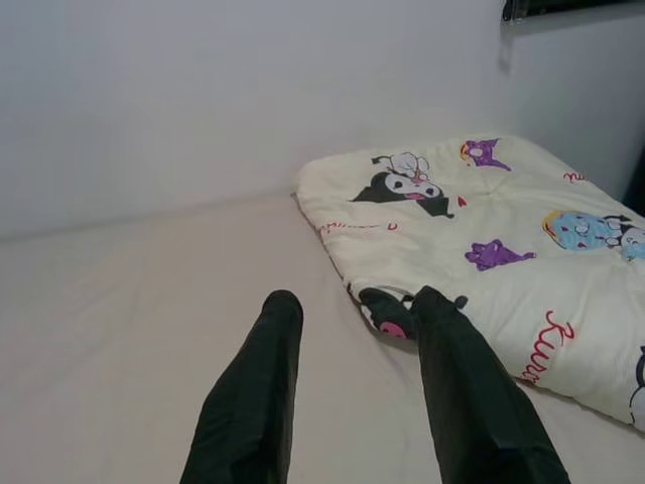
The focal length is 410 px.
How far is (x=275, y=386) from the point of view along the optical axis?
0.229 ft

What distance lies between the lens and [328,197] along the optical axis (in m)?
0.854

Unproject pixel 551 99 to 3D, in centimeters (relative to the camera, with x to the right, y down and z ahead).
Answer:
(57.5, -36.3, 104.5)

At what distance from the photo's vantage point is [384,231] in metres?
0.735

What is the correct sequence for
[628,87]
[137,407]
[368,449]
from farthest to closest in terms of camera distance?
[628,87], [137,407], [368,449]

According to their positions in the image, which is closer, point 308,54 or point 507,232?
point 507,232

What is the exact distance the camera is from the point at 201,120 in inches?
34.31

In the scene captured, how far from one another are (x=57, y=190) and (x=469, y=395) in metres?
1.019

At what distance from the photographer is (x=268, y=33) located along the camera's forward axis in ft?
2.694

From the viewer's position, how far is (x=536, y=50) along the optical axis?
96.8 centimetres

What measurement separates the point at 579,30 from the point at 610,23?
0.078 meters

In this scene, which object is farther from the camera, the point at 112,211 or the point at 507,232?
the point at 112,211

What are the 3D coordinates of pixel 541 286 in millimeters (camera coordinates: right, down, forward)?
(278, 58, 531)

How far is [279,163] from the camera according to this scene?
964 mm

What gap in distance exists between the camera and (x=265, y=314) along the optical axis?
9.8 centimetres

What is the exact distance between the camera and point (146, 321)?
689mm

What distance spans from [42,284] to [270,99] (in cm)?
58.5

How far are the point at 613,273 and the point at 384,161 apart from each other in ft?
1.643

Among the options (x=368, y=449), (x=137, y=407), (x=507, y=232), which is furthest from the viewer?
(x=507, y=232)

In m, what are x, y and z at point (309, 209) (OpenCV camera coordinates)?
(-0.034, -0.068, 0.862)

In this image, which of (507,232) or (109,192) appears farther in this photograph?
(109,192)

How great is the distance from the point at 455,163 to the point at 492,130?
20.1 cm

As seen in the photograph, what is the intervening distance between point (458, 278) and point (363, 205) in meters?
0.261
